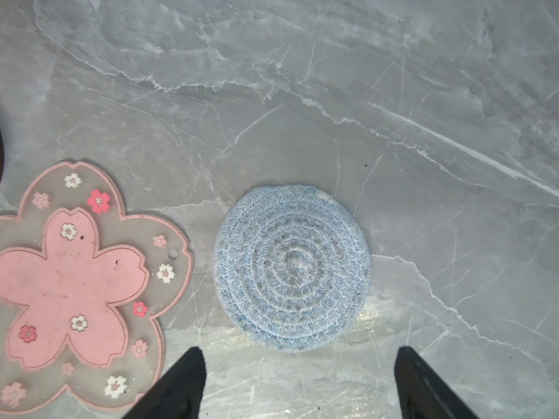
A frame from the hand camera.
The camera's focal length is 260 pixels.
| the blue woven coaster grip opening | 107 millimeters |
